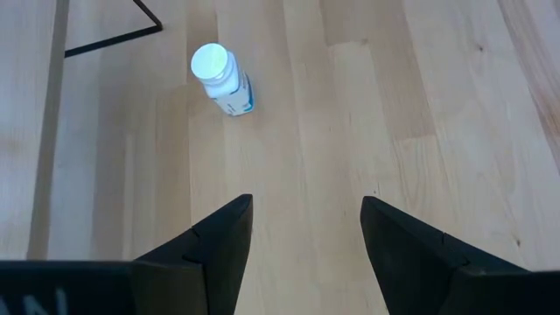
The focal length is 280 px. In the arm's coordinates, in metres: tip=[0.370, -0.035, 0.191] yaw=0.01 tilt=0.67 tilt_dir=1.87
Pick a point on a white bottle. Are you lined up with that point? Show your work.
White bottle: pixel (220, 74)
Going straight down, the gripper lands at: (335, 231)
Gap right in the image ≈ -0.097 m
Gap up in the image ≈ 0.143 m
Image right, in the arm's axes = (cos(yaw), sin(yaw)) = (cos(0.01), sin(0.01)) = (1.000, 0.010)
Image up, in the arm's axes = (-sin(yaw), cos(yaw)) = (-0.010, 1.000)
Move = gap right * image right + gap up * image up = -0.097 * (1.000, 0.010) + 0.143 * (-0.010, 1.000) = (-0.098, 0.142) m
New position = tip + move = (0.370, -0.035) + (-0.098, 0.142) = (0.272, 0.107) m
Distance to move = sqrt((-0.098)^2 + 0.142^2) = 0.173 m
Lined up (within 0.02 m)? 0.173 >= 0.02, so no
